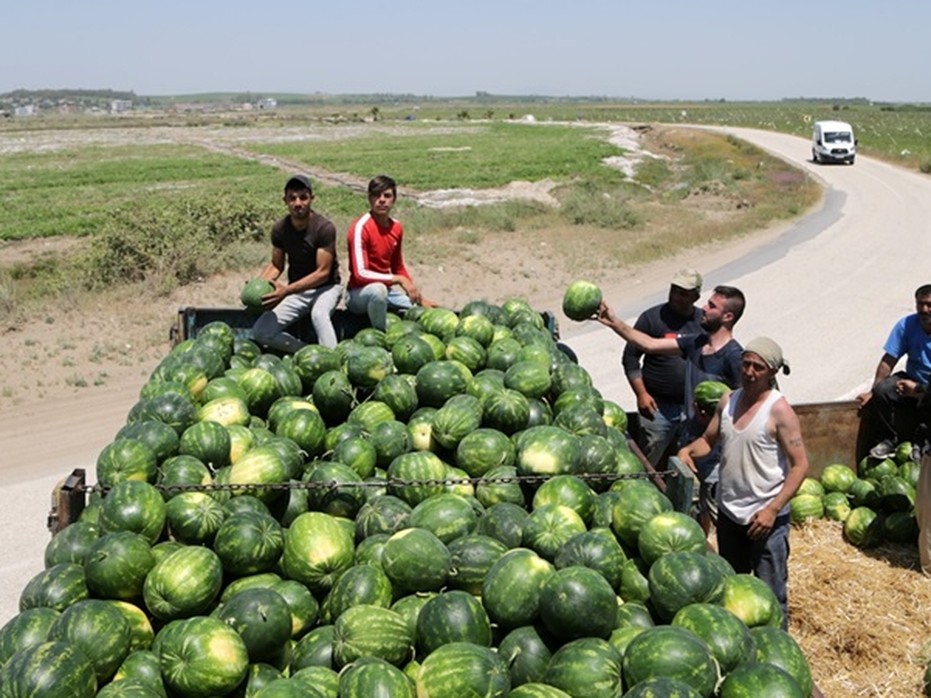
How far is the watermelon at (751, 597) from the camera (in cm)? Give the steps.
Edge pixels: (720, 604), (779, 604)
Actual size ≈ 28.0 cm
Apparent size = 779 - 720 = 59 px
Focal length ≈ 890 px
Distance from the camera = focal length × actual size / apparent size = 890 × 28.0 / 59 = 422.4 cm
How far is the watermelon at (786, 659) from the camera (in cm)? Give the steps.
Edge pixels: (750, 630), (814, 684)
Actual size ≈ 36.9 cm
Apparent size = √((814 - 750)² + (684 - 630)²) = 84 px
Distance from the camera = focal length × actual size / apparent size = 890 × 36.9 / 84 = 391.0 cm
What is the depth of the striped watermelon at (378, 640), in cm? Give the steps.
Edge pixels: (333, 636), (413, 636)
Actual size ≈ 35.5 cm
Apparent size = 413 - 333 = 80 px
Distance from the camera = focal length × actual size / apparent size = 890 × 35.5 / 80 = 394.9 cm
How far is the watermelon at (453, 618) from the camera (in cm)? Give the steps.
Edge pixels: (415, 628), (491, 628)
Actual size ≈ 33.8 cm
Apparent size = 491 - 415 = 76 px
Distance from the camera = focal length × actual size / apparent size = 890 × 33.8 / 76 = 395.8 cm
